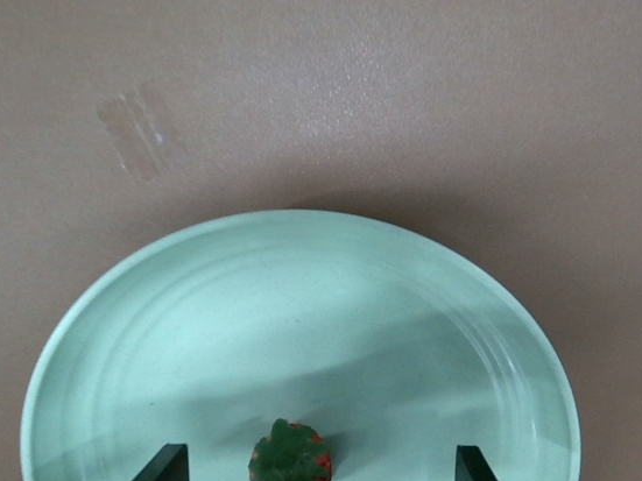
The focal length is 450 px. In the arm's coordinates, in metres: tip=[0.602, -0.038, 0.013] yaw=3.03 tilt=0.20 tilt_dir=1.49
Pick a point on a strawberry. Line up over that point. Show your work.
Strawberry: at (288, 467)
Going straight down, the gripper lands at: (323, 455)
Gap right in the picture: about -0.012 m
Gap up in the picture: about 0.001 m
Picture right, in the arm's axes = (cos(yaw), sin(yaw)) = (cos(3.03), sin(3.03)) = (-0.994, 0.111)
Picture up, in the arm's axes = (-sin(yaw), cos(yaw)) = (-0.111, -0.994)
Move = gap right * picture right + gap up * picture up = -0.012 * (-0.994, 0.111) + 0.001 * (-0.111, -0.994) = (0.012, -0.002) m
Target = tip + move = (0.602, -0.038) + (0.012, -0.002) = (0.614, -0.040) m
Distance to move = sqrt(0.012^2 + (-0.002)^2) = 0.012 m
Lined up already (within 0.02 m)? 0.012 < 0.02, so yes
